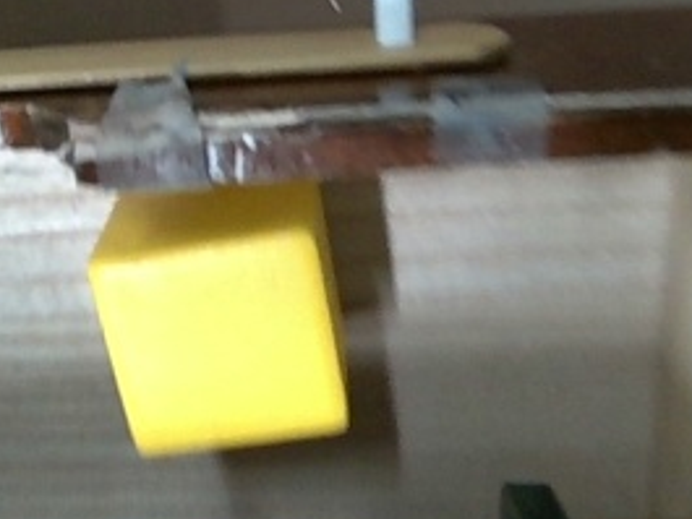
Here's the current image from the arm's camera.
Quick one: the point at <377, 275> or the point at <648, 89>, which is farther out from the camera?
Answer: Farther: the point at <377, 275>
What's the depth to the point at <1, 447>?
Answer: Somewhere near 0.288 metres.
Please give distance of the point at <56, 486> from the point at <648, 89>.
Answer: That's roughly 0.202 metres.
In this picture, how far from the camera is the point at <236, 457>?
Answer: About 0.290 metres from the camera.
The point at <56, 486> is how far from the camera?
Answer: Roughly 0.294 metres.
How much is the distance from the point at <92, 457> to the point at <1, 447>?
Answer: About 0.026 metres apart.
